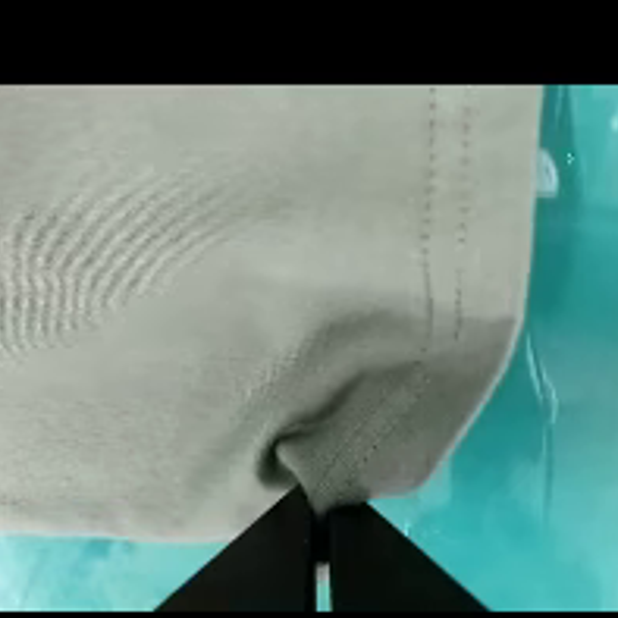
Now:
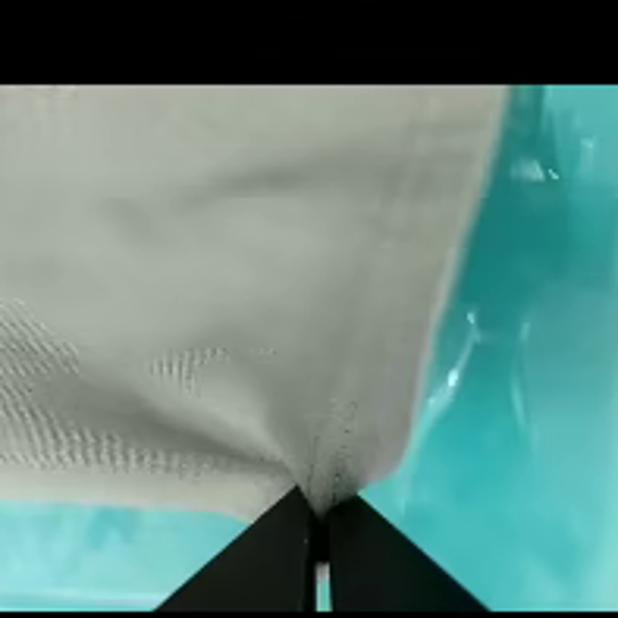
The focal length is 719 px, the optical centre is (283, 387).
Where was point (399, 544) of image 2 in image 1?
on the gripper
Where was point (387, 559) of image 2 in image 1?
on the gripper
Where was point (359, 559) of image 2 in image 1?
on the gripper
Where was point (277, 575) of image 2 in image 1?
on the gripper
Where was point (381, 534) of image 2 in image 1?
on the gripper
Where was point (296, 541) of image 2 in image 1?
on the gripper
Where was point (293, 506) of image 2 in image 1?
on the gripper
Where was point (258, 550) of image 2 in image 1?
on the gripper
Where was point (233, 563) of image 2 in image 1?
on the gripper
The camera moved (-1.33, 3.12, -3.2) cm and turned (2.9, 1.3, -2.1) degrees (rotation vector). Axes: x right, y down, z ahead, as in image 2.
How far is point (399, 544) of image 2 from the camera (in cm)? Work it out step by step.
Same point in image 1: it moves with the camera, so can't triangulate
Estimated depth ≈ 12.8 cm
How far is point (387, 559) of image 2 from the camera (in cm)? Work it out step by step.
Same point in image 1: it moves with the camera, so can't triangulate
Estimated depth ≈ 12.1 cm
